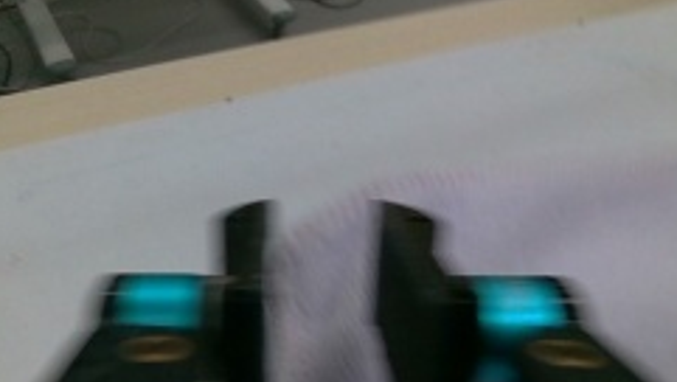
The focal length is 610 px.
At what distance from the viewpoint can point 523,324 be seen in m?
0.078

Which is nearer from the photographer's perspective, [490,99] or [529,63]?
[490,99]

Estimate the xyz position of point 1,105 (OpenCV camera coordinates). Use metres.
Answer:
(-0.166, -0.043, 0.285)

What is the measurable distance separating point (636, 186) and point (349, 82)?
0.418 ft

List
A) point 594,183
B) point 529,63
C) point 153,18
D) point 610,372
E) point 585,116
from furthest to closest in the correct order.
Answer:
point 153,18, point 529,63, point 585,116, point 594,183, point 610,372

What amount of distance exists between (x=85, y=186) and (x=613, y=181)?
0.675 feet

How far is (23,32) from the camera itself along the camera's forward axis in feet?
5.108

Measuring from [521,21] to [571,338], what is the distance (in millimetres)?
342

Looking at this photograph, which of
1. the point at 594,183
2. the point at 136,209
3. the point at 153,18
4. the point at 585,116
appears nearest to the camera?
the point at 136,209

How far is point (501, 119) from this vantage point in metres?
0.279

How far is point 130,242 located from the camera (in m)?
0.206

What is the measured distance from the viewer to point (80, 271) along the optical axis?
19.5 cm

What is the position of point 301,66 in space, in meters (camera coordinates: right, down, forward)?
(-0.020, -0.065, 0.321)

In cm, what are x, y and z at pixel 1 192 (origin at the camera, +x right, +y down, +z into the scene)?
(-12.9, 0.0, 21.9)

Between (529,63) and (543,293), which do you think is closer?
(543,293)

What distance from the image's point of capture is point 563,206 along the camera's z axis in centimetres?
23.9

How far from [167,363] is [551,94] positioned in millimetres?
268

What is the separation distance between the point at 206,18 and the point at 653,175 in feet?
5.160

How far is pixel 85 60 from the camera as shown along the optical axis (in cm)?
148.2

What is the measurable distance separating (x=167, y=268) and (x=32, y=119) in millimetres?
127

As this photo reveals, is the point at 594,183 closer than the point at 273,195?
No

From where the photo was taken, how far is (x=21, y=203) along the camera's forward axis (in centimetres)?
21.6

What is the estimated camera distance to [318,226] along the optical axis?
0.701ft
